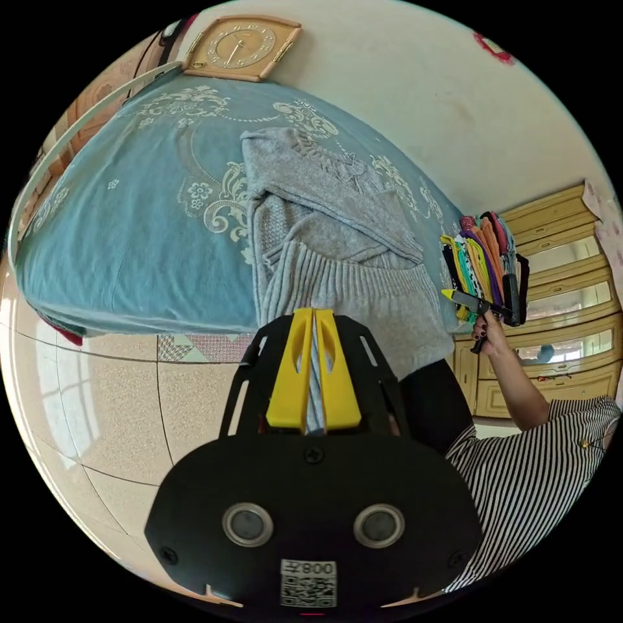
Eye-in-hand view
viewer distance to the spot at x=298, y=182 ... 21.7 cm
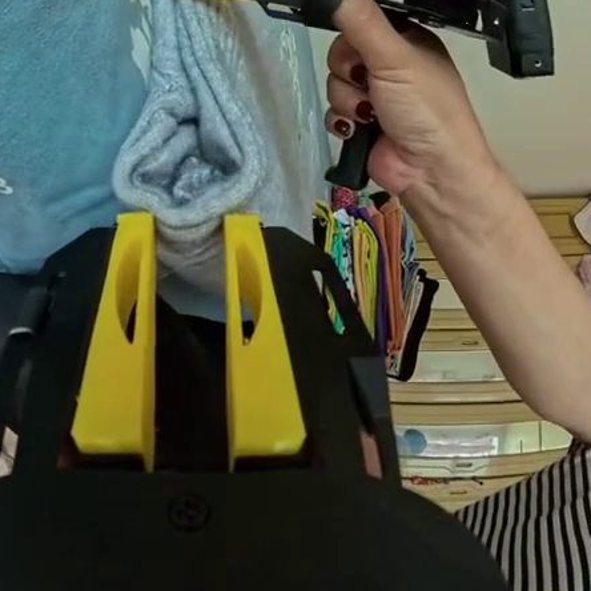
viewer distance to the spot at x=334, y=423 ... 7.4 cm
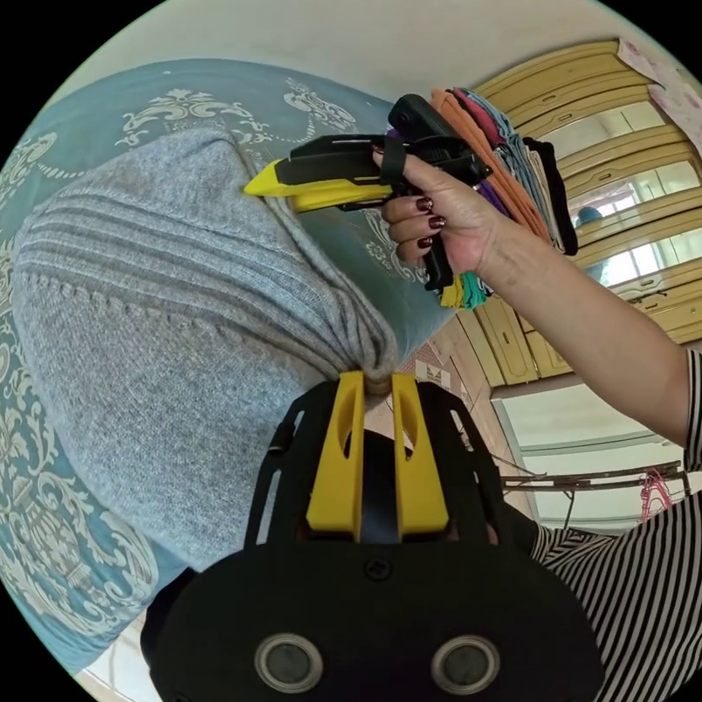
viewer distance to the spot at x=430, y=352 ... 101.0 cm
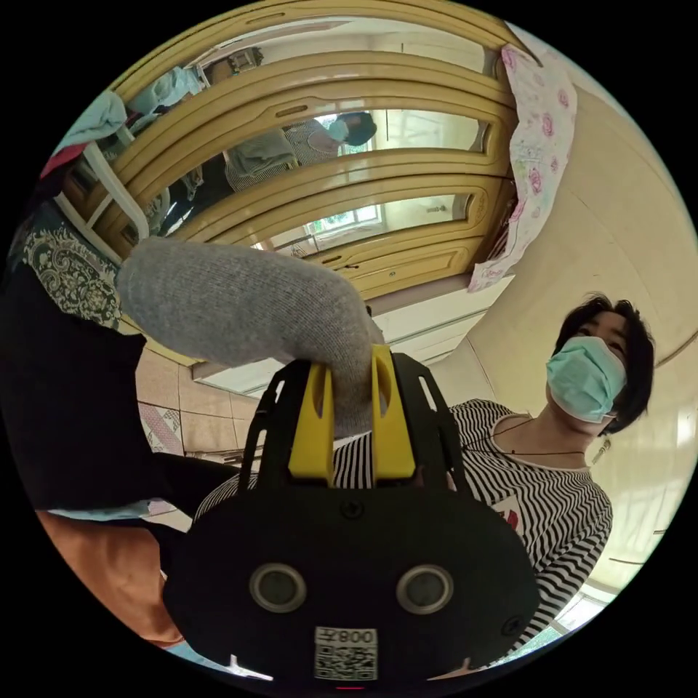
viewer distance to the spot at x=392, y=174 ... 57.3 cm
